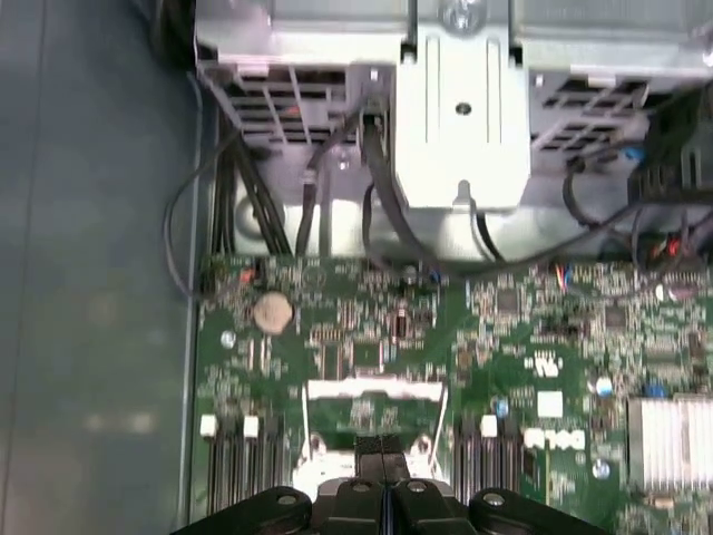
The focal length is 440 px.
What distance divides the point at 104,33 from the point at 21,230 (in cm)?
7.7

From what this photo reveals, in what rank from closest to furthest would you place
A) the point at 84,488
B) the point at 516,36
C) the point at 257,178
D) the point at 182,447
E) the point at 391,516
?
the point at 391,516
the point at 84,488
the point at 516,36
the point at 182,447
the point at 257,178

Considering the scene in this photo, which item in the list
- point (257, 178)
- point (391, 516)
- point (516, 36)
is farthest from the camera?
point (257, 178)

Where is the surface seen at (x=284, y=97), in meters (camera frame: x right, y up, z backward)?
(-0.030, 0.075, -0.189)

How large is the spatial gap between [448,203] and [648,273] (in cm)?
14.9

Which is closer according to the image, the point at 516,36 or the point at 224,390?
the point at 516,36

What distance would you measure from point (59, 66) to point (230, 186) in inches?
5.02

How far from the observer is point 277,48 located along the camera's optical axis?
0.525 ft

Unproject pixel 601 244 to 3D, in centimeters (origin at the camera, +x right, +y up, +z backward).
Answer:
(14.0, 1.6, -24.9)

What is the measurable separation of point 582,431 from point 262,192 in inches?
8.35

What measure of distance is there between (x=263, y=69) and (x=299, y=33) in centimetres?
1.8

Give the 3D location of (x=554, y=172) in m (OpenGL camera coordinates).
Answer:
(0.115, 0.058, -0.254)

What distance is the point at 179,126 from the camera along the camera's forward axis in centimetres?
20.8

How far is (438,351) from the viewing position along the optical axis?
23.1 cm

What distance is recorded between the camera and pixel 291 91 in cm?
18.5

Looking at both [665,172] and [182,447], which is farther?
[182,447]

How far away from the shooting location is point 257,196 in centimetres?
24.4

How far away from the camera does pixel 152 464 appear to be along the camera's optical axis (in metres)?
0.186

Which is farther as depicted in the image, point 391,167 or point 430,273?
point 430,273

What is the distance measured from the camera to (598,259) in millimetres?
245

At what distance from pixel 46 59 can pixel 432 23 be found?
4.90 inches

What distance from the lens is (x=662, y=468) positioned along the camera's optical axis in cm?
22.1

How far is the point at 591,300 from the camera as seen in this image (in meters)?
0.234
